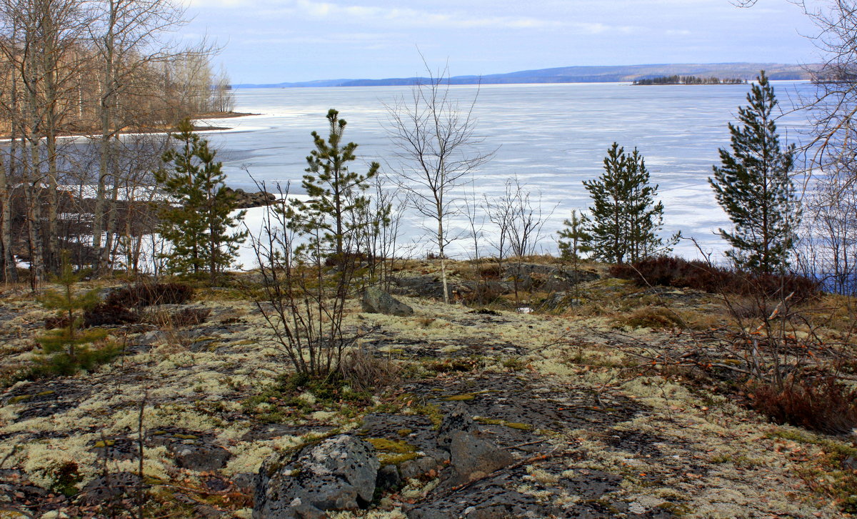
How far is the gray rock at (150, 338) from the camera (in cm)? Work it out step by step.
Edges: (133, 343), (163, 333)
True span ≈ 36.8 cm
Apparent span = sqrt((163 - 133)^2 + (343 - 333)^2) = 32 px
Focal length ≈ 560 px
Depth = focal length * true span / apparent span = 560 * 36.8 / 32 = 644.0 cm
